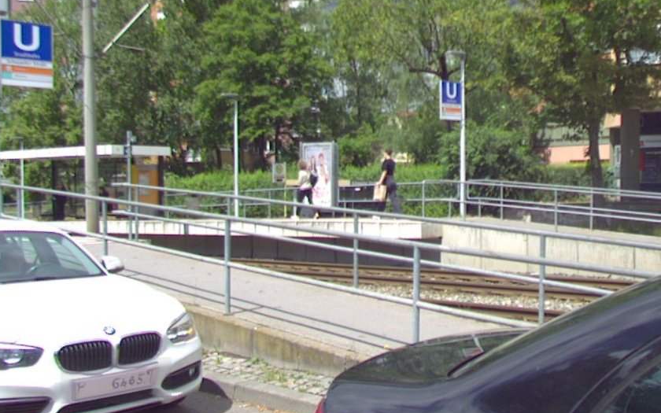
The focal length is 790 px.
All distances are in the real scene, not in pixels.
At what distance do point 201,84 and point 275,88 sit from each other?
1103 centimetres

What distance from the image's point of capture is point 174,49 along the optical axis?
53897mm

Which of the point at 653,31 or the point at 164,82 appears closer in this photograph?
the point at 653,31

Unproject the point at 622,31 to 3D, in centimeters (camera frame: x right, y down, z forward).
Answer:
(875, -510, 2275)

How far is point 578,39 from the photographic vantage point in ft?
81.8

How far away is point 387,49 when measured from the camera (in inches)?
1500

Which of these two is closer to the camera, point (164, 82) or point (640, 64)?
point (640, 64)

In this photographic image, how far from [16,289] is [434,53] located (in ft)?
112

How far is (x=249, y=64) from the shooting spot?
5043cm

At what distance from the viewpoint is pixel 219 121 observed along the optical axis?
5099 centimetres

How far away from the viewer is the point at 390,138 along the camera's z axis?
4815 centimetres

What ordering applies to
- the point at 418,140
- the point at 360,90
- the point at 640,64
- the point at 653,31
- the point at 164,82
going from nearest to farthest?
the point at 653,31 < the point at 640,64 < the point at 418,140 < the point at 164,82 < the point at 360,90

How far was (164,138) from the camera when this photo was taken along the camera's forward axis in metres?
55.2

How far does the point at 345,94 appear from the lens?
74211mm

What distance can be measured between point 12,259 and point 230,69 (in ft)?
156

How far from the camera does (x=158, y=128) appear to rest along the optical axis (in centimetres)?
5485

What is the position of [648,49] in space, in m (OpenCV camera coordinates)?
(9.62, -4.59, 22.86)

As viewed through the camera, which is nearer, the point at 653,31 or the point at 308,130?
the point at 653,31

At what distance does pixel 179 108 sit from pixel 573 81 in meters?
33.9

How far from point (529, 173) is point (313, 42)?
28.5 meters

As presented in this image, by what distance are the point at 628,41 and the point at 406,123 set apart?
35.0 metres

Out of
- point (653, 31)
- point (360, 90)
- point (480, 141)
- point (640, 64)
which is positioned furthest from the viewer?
point (360, 90)

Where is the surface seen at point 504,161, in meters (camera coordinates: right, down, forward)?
(6.76, -1.70, 29.91)
